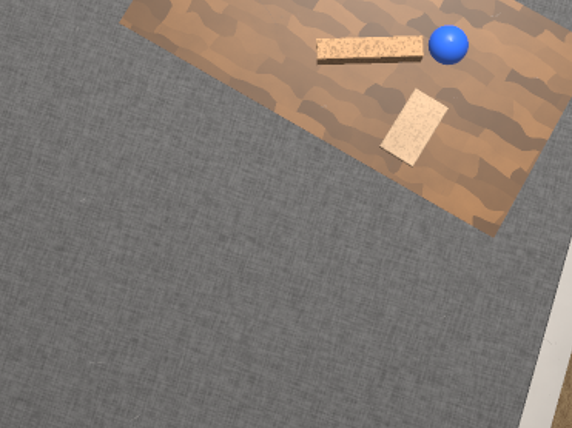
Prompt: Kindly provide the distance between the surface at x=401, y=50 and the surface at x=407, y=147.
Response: 10 cm

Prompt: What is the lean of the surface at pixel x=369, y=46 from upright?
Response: 90 degrees

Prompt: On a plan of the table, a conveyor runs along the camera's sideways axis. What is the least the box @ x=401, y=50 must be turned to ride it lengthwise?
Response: 1 degree

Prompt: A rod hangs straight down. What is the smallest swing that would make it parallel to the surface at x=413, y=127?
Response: 90 degrees

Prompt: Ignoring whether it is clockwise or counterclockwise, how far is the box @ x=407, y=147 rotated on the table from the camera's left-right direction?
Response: 58 degrees

